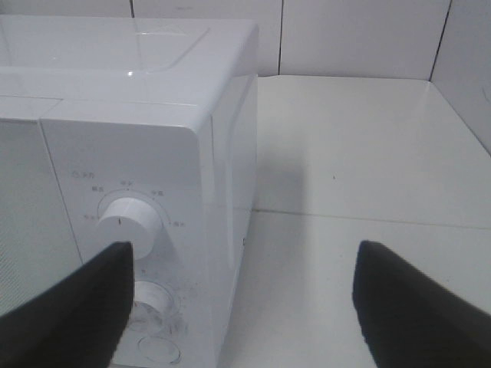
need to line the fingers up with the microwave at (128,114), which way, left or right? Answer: Left
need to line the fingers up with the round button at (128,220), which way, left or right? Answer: Left
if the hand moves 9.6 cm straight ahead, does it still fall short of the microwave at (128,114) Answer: Yep
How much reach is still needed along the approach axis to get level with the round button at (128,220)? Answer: Around 10.4 cm
